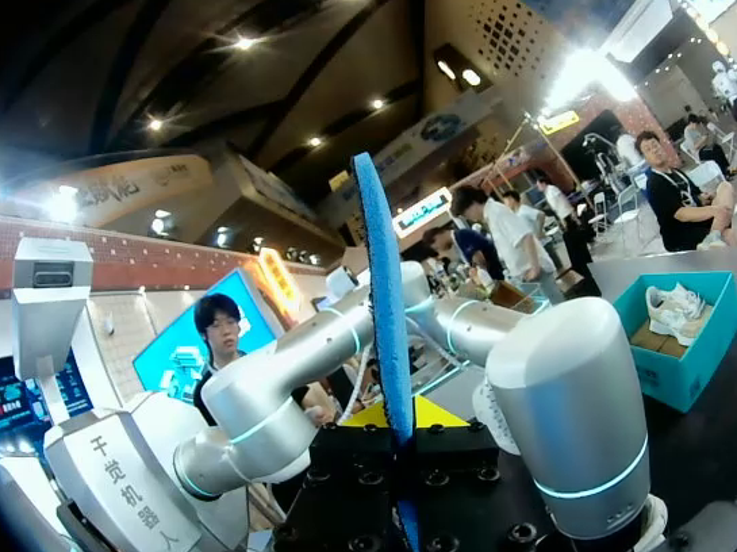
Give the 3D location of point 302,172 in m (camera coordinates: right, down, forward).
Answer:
(-1.556, -2.360, 6.113)

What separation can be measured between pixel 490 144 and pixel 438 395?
20.415ft

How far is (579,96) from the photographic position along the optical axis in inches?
142.63

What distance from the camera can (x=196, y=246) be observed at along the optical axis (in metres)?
3.665

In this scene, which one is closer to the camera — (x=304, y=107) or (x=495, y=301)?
(x=495, y=301)

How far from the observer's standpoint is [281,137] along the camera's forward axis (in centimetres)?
493.9

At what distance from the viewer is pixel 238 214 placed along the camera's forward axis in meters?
4.319

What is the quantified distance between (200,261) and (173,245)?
51.9 cm

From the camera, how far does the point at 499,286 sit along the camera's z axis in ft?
4.911

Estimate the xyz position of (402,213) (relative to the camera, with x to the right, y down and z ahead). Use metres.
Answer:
(0.831, -1.593, 7.040)

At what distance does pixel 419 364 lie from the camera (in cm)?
178.6

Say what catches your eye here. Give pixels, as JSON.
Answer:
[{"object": "insole", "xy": [386, 311]}]

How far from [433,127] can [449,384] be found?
6.275 m

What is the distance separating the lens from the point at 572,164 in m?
4.554

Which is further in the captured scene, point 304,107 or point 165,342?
point 304,107

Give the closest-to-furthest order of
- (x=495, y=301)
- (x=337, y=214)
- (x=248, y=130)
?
(x=495, y=301) < (x=248, y=130) < (x=337, y=214)

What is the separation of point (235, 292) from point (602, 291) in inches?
89.52

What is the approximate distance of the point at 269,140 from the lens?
15.800 feet
